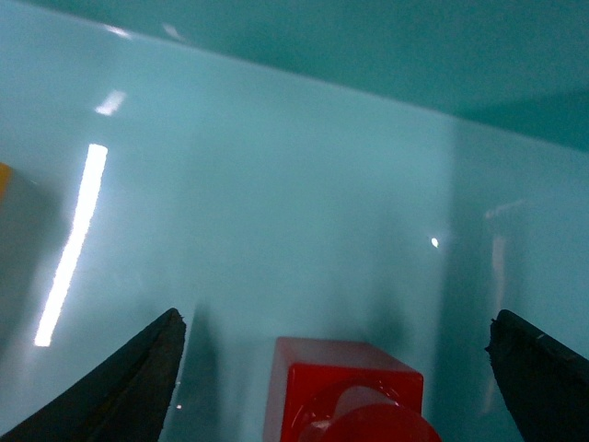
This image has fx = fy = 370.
How far am I from the red block, measured at the fingertips (mm)? Answer in JSON.
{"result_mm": 22}
